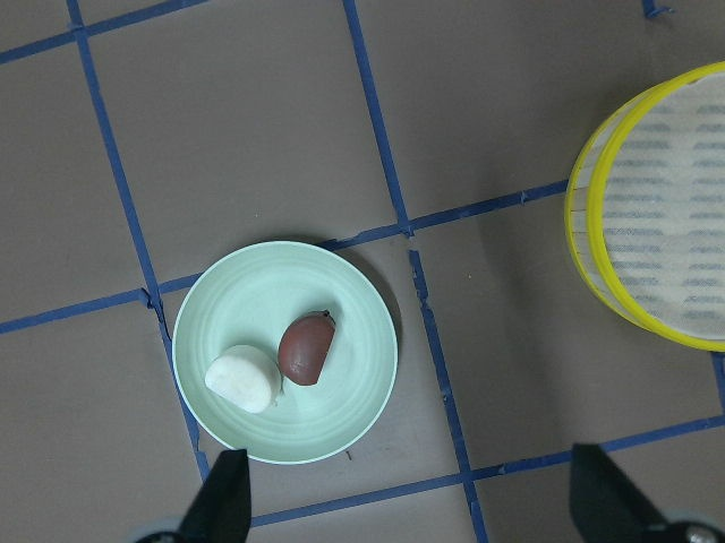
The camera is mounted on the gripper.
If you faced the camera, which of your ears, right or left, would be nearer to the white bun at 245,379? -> Right.
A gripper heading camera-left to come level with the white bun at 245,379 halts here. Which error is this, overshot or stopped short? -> Stopped short.
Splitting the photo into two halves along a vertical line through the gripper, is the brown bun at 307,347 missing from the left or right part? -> Right.
